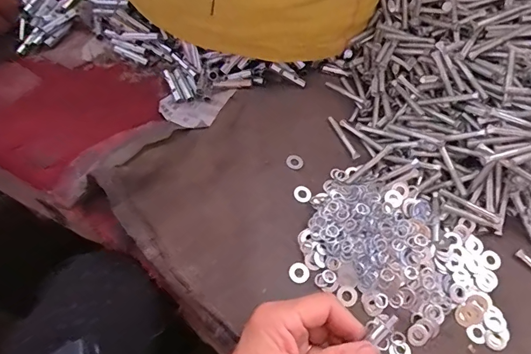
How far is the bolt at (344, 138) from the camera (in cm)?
41.4
